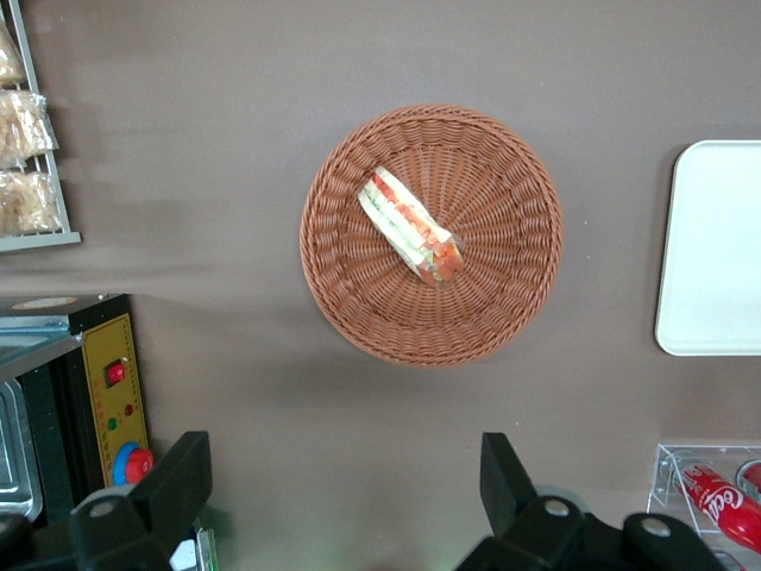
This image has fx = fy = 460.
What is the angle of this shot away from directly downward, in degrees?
10
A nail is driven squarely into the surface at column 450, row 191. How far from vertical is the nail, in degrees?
4
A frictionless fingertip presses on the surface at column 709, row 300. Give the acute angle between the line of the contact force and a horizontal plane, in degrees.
89
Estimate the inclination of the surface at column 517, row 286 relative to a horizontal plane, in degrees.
54
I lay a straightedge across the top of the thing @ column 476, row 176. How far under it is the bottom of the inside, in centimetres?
4.5
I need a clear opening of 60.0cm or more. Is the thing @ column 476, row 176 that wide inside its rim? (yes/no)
No
